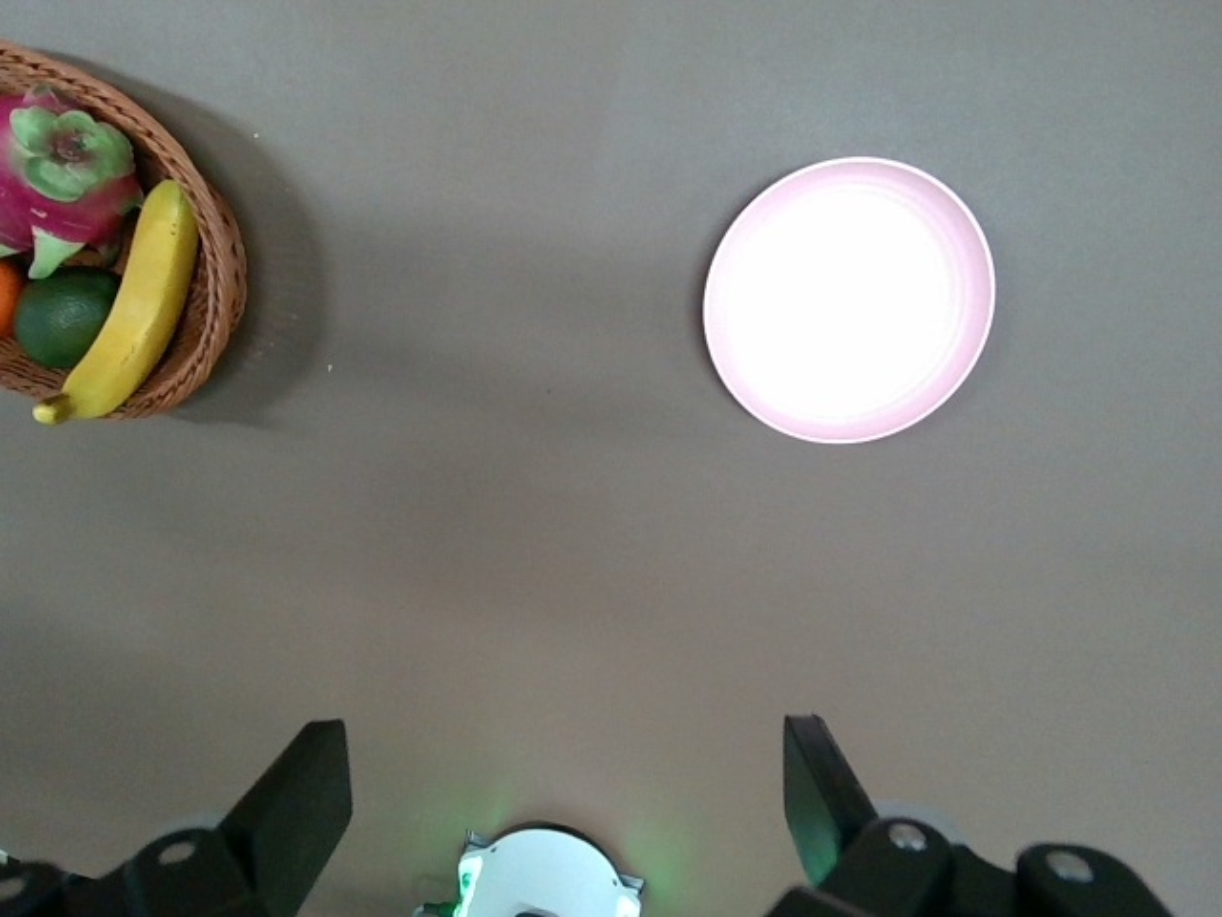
Tell me how wide the pink plate is. 0.196 meters
At what distance from the camera does the pink plate appear? 0.519 meters
